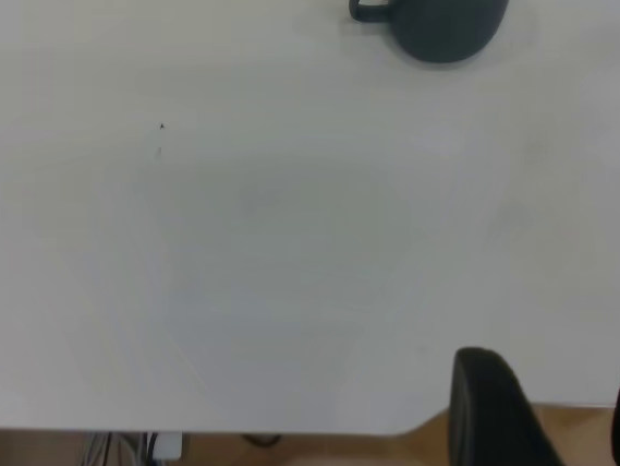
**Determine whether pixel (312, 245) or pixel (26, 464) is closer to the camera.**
pixel (312, 245)

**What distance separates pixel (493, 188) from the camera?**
525 millimeters

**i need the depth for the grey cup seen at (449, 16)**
507 millimeters

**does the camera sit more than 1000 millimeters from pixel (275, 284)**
no

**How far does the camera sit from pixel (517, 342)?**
485 millimeters

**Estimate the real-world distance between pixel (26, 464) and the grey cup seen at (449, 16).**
1068 millimeters

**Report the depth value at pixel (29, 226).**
500 millimeters

